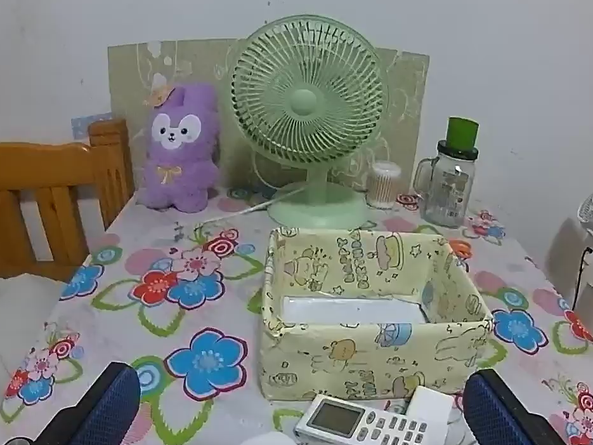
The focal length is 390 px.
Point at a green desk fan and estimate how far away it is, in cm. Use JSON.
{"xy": [307, 79], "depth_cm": 44.7}
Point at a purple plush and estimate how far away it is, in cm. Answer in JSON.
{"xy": [180, 170], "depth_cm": 61.0}
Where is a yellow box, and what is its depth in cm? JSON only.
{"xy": [303, 359], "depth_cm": 29.9}
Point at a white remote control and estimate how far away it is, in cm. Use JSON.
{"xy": [406, 442], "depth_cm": 26.8}
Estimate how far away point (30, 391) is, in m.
0.309
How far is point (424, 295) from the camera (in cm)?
43.9
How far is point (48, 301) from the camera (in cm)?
51.1
